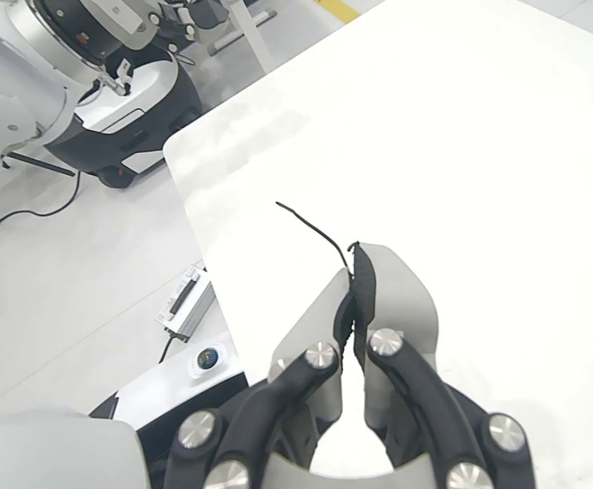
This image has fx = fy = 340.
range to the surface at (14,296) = 193.6 cm.
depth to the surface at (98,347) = 150.9 cm.
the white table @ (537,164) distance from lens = 31.0 cm.
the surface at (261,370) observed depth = 33.8 cm.
